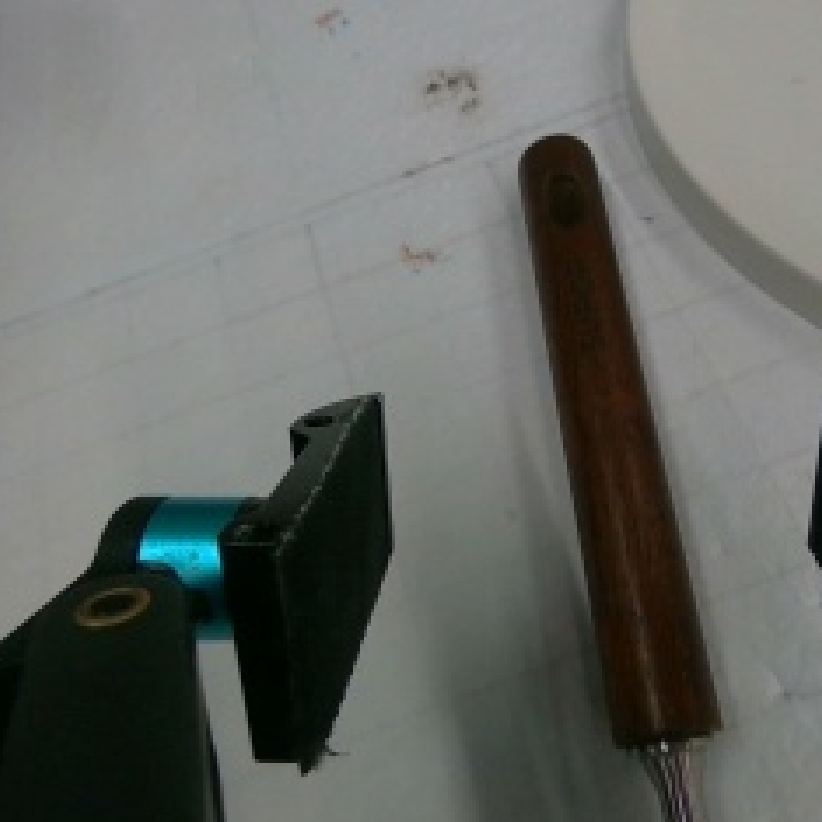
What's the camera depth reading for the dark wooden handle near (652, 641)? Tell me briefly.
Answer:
Looks like 4.7 inches.
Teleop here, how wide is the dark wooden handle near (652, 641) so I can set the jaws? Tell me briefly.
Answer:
0.6 inches, roughly.
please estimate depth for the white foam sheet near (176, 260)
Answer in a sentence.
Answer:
It's roughly 7.4 inches from the lens.
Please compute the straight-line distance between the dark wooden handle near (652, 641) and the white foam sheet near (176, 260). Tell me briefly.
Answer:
About 5.8 inches apart.
